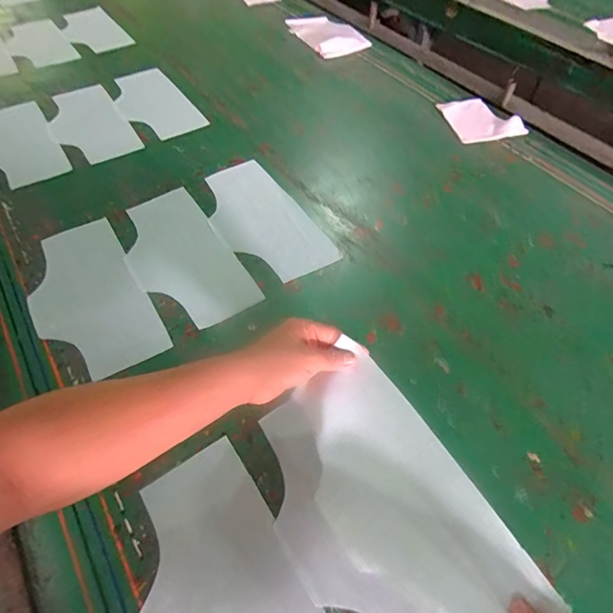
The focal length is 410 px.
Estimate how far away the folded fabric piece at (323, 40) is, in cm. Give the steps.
Endpoints: (285, 20), (371, 45)
Physical size ≈ 27.8 cm
Size in the image = √((371 − 285)² + (45 − 20)²) = 90 px
Depth = focal length × physical size / size in the image = 410 × 27.8 / 90 = 126.6 cm
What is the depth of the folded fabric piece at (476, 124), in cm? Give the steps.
Endpoints: (436, 105), (528, 133)
Physical size ≈ 22.8 cm
Size in the image = √((528 − 436)² + (133 − 105)²) = 96 px
Depth = focal length × physical size / size in the image = 410 × 22.8 / 96 = 97.4 cm
